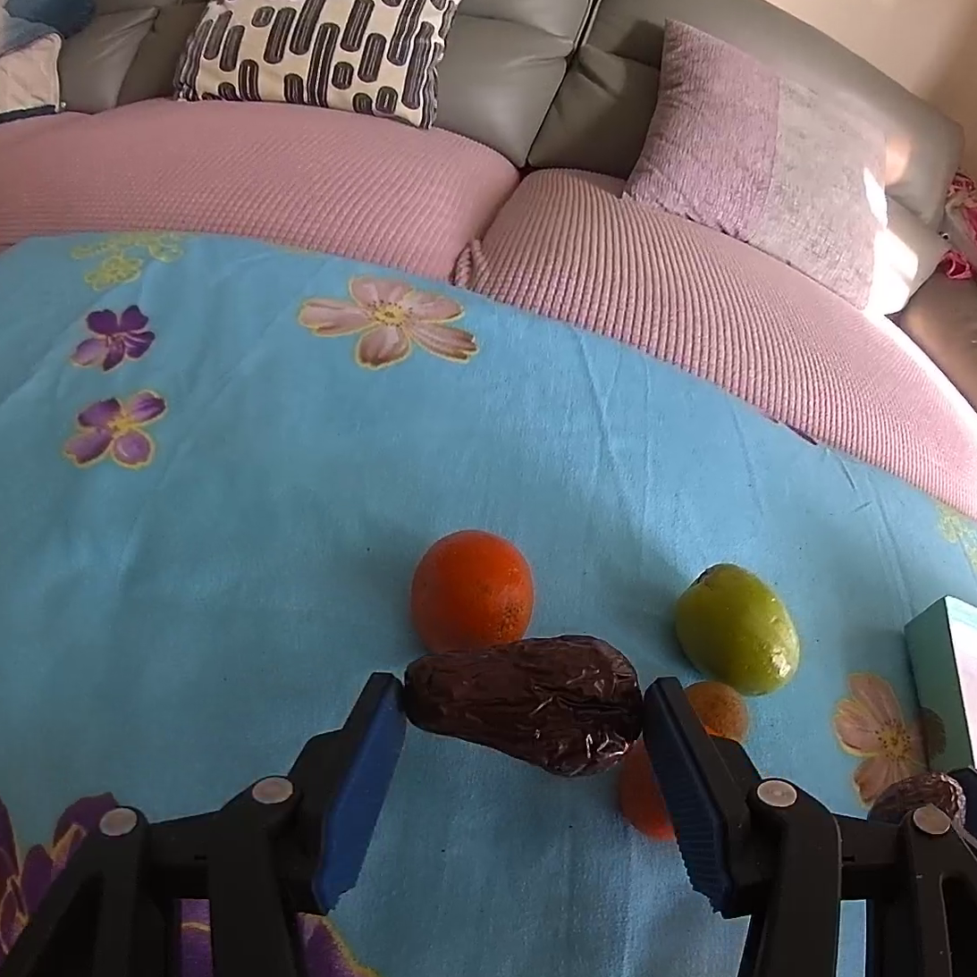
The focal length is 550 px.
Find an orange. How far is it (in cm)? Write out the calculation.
Location: (471, 591)
Endpoints: (409, 594), (533, 584)
Size in pixels = √((533 − 409)² + (594 − 584)²) = 124 px
Actual size ≈ 3.6 cm
Depth = focal length × actual size ÷ size in pixels = 550 × 3.6 ÷ 124 = 16.0 cm
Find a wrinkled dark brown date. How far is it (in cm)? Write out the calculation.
Location: (527, 698)
Endpoints: (522, 638), (522, 762)
Size in pixels = 762 − 638 = 124 px
Actual size ≈ 2.8 cm
Depth = focal length × actual size ÷ size in pixels = 550 × 2.8 ÷ 124 = 12.4 cm
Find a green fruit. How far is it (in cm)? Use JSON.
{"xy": [737, 640], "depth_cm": 17.2}
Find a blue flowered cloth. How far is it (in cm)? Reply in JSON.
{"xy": [152, 591], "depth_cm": 14.0}
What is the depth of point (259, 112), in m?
0.446
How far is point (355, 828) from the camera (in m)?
0.080
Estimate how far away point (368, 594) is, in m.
0.167
